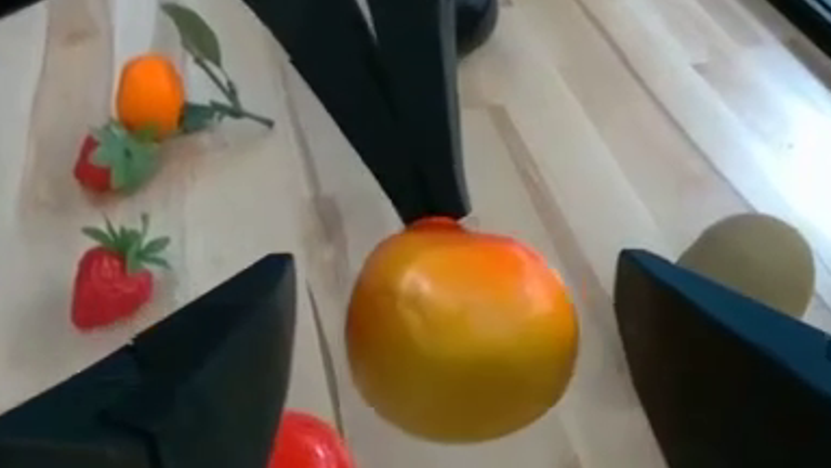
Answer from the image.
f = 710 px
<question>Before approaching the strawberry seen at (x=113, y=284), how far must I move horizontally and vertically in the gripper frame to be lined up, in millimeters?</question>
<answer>left: 130 millimetres and down: 90 millimetres</answer>
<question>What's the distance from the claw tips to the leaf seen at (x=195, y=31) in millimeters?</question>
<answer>305 millimetres</answer>
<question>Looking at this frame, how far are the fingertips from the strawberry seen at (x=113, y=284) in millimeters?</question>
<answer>223 millimetres</answer>
